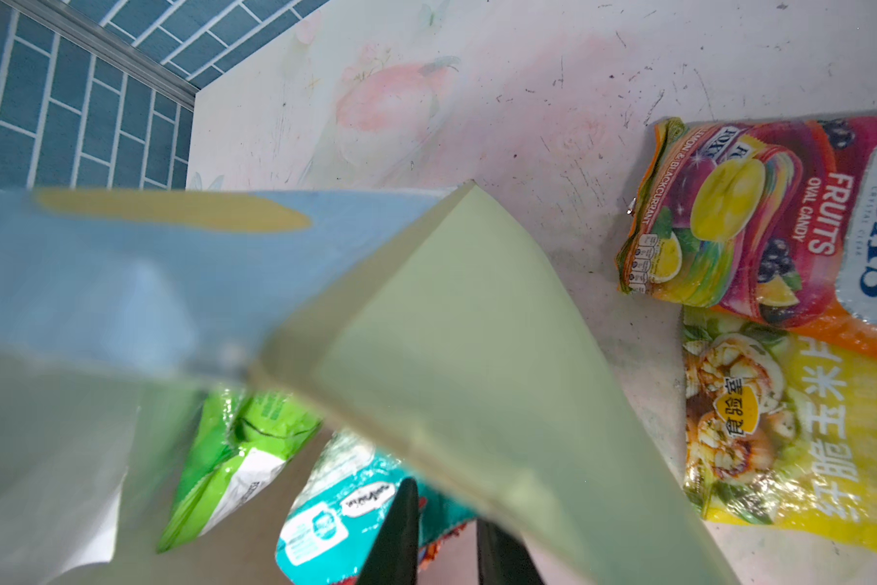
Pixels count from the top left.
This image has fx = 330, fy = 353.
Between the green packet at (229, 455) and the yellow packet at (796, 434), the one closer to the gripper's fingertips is the green packet.
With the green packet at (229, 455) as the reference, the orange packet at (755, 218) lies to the right in the picture.
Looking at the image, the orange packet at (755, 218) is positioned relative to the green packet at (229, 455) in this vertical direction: up.
